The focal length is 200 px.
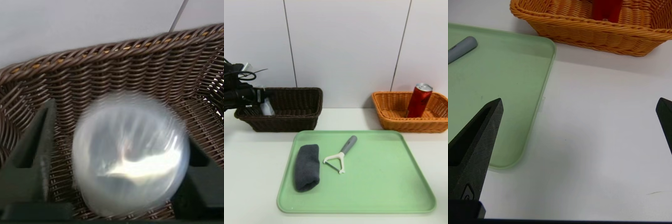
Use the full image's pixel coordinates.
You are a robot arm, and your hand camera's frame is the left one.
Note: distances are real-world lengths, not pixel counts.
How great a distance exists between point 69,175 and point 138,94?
12.3 cm

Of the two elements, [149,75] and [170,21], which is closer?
[170,21]

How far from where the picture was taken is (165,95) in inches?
10.47

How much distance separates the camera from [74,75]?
7.13 inches

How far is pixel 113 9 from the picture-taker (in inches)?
6.22

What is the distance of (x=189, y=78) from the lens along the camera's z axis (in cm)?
26.3

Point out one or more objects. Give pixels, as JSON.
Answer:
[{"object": "white bottle", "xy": [131, 152]}]

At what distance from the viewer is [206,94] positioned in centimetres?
29.1

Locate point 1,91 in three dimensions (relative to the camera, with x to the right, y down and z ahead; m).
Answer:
(-0.091, -0.017, 0.155)

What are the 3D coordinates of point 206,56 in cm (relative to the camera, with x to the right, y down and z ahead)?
(10.3, -6.2, 23.8)

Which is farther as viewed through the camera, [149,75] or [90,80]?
[149,75]

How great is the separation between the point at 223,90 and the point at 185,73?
64 millimetres

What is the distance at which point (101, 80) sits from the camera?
19.9cm

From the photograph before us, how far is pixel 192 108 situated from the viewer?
0.931 ft

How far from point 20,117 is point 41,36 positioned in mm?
76

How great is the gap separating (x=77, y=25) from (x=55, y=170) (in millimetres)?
149

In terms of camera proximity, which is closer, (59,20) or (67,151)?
(59,20)

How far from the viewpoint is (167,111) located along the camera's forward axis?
27.6 cm
